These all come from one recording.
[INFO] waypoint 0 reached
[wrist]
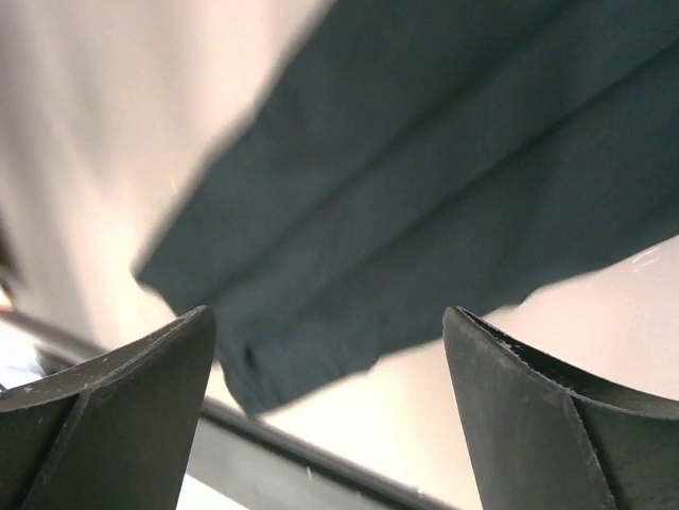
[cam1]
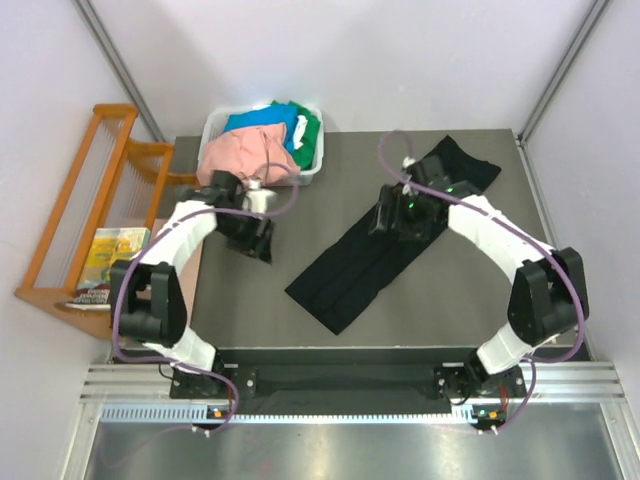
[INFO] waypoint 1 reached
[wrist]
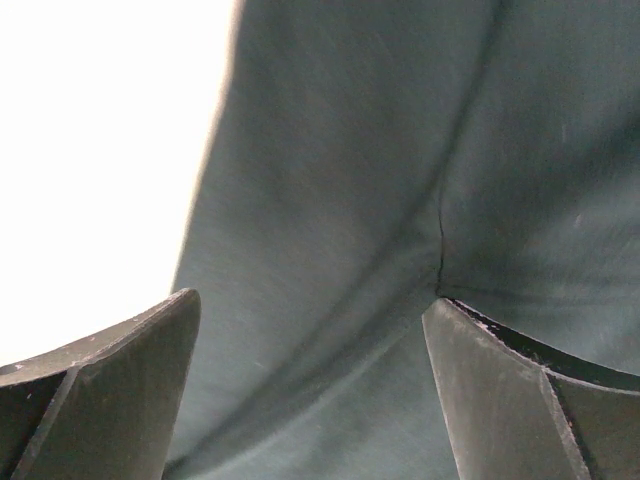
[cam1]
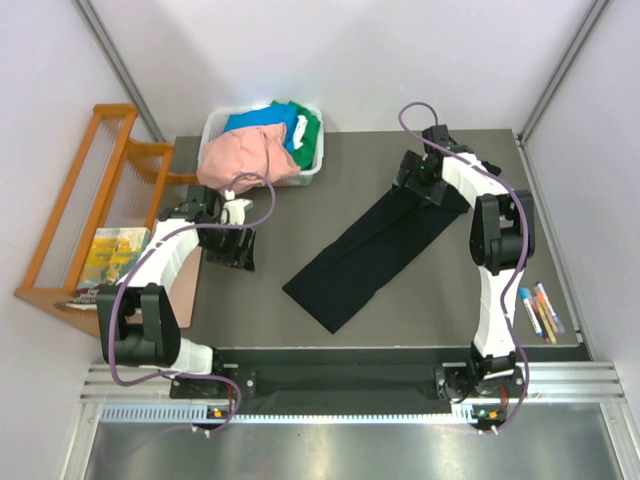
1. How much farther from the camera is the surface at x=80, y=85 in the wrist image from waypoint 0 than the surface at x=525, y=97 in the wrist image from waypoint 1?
20.5 cm
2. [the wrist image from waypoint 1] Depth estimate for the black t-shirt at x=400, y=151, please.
14.0 cm
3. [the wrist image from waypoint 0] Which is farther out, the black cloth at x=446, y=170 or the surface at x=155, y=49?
the surface at x=155, y=49
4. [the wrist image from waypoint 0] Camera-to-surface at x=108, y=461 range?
7.8 cm
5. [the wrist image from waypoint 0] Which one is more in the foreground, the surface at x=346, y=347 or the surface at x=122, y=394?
the surface at x=122, y=394
